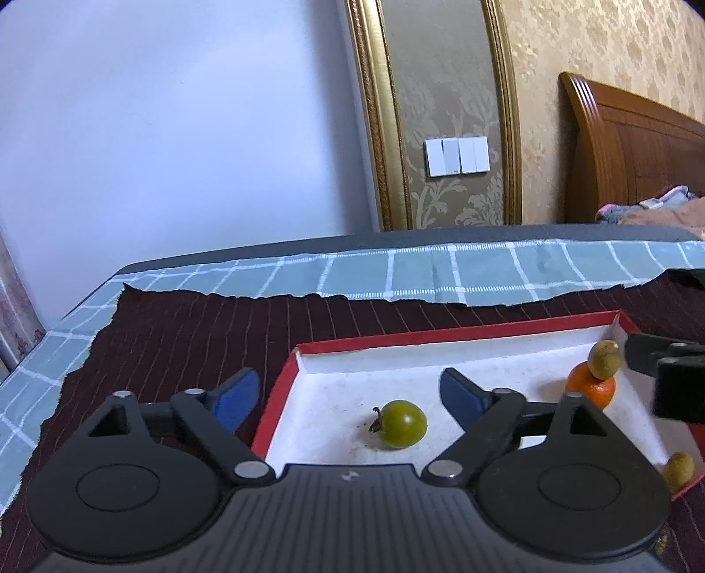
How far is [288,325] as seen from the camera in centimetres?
37.0

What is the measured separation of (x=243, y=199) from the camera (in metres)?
0.81

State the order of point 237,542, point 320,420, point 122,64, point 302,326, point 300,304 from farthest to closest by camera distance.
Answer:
point 122,64 → point 300,304 → point 302,326 → point 320,420 → point 237,542

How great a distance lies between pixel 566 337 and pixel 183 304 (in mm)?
493

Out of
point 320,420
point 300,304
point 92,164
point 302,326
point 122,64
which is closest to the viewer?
point 320,420

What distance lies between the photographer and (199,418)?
0.08m

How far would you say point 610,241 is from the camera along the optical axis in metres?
0.41

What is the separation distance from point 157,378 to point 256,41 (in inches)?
30.52

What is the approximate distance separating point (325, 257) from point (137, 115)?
2.246ft

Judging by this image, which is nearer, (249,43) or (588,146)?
(249,43)

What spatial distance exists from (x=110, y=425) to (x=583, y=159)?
1109mm

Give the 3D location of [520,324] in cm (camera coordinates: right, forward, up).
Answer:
(14.8, 25.9, -2.7)

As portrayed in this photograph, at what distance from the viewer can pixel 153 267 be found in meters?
0.65

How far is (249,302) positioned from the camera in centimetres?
42.8

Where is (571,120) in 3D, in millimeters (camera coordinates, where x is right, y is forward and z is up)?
(701, 759, 547)

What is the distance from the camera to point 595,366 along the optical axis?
18.1 centimetres

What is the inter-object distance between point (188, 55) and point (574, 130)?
1142 millimetres

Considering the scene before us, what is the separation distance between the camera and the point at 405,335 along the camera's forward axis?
272 mm

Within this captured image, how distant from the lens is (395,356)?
277mm

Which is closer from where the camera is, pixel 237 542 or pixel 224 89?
pixel 237 542

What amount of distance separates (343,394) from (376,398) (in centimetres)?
2.8

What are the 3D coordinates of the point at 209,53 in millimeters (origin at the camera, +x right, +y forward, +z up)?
(-352, 609, 601)

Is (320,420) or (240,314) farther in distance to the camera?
(240,314)
